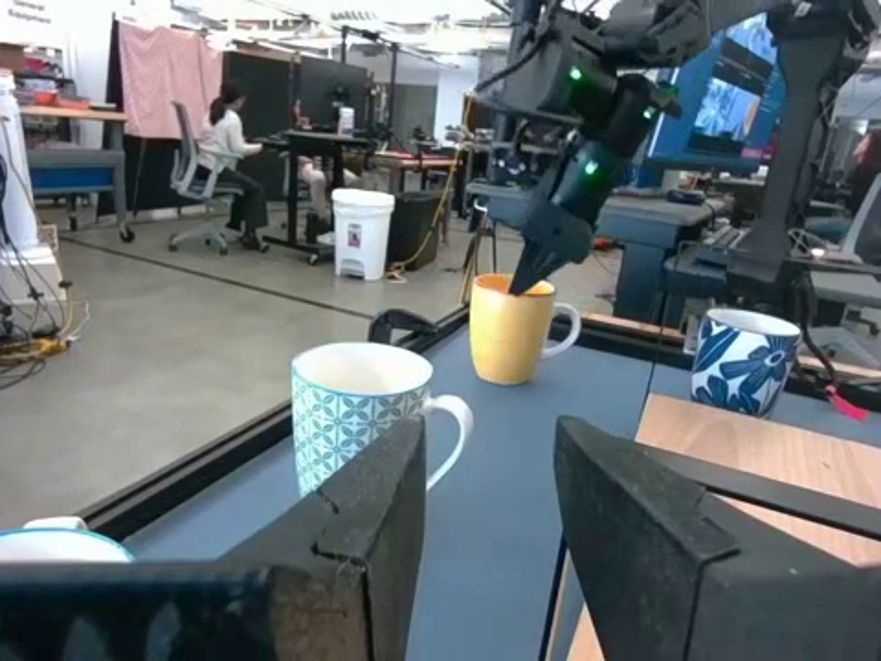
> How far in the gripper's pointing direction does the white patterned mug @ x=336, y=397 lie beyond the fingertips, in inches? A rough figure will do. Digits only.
7
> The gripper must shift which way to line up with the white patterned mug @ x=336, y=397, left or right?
left
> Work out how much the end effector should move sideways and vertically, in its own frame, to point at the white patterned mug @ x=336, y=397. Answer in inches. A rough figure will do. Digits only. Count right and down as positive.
(-3, 3)
